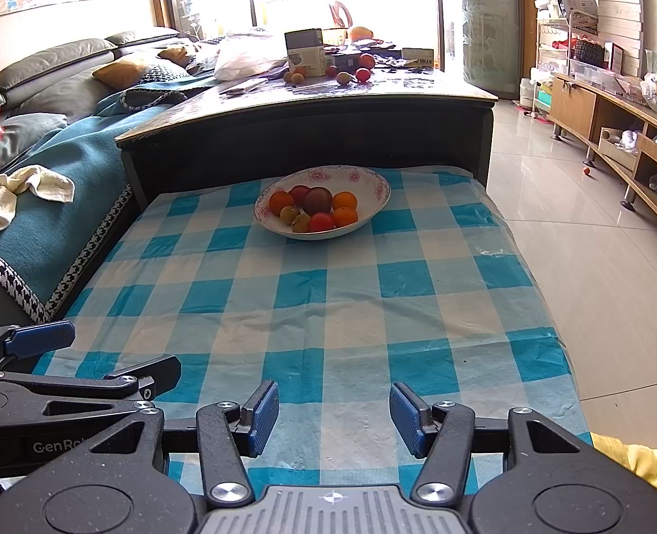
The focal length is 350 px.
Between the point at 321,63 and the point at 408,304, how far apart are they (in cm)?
67.0

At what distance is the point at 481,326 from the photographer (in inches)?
11.88

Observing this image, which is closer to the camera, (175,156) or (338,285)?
(338,285)

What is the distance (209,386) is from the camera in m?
0.29

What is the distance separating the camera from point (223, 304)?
1.228 feet

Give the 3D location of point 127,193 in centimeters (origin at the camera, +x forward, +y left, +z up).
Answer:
(58.0, 38.0, 14.8)

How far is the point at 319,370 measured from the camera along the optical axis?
0.29 meters

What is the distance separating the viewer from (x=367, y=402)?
261mm

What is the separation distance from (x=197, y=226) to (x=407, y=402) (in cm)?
48.2

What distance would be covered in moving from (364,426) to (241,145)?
0.47 m

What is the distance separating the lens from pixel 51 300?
1.253 ft

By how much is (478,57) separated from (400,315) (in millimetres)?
2909

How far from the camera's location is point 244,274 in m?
0.41

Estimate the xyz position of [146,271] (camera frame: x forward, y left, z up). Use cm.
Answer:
(44.1, 25.2, -0.2)

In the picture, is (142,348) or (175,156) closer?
(142,348)

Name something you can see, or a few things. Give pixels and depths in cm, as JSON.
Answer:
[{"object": "grey box", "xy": [304, 52], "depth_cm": 73.5}]

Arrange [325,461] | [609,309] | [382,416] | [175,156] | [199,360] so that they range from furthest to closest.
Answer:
[609,309] > [175,156] > [199,360] > [382,416] > [325,461]

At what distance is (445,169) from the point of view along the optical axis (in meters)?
0.54
